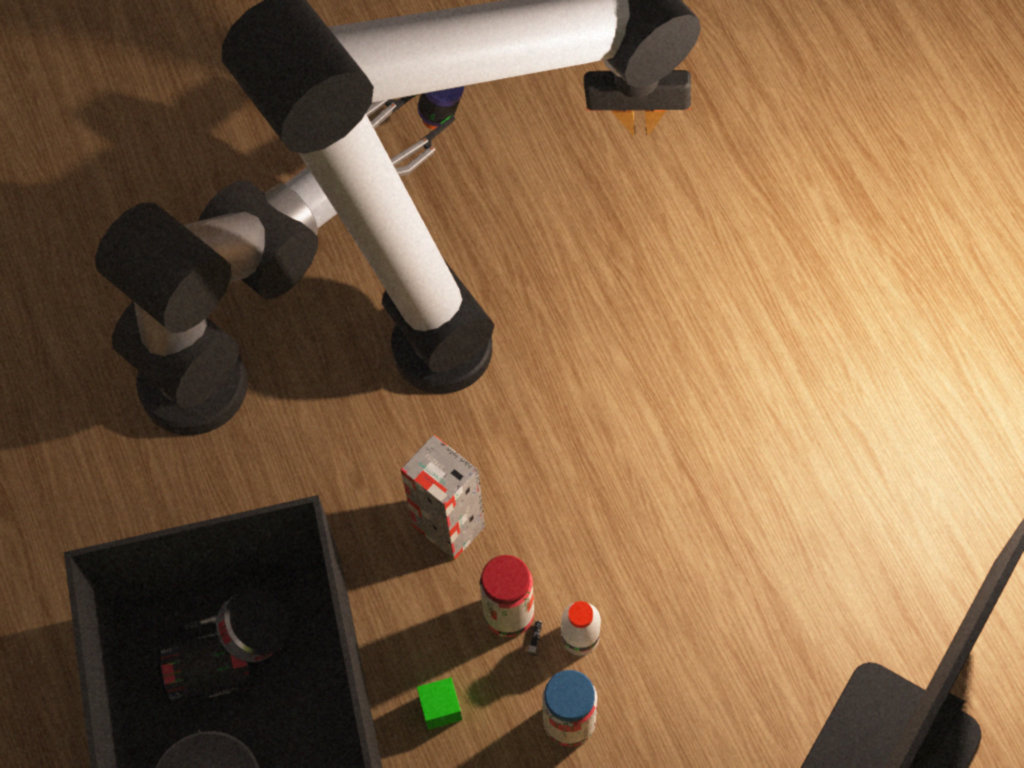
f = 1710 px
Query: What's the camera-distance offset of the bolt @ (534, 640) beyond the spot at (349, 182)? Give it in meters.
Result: About 0.35m.
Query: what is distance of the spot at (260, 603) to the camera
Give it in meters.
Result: Somewhere near 2.07m.
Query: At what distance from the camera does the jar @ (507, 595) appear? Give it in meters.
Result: 2.03m, roughly.
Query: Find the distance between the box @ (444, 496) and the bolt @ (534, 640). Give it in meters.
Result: Roughly 0.24m.
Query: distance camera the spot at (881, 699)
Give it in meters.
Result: About 2.09m.
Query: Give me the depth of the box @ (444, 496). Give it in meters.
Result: It's 2.03m away.
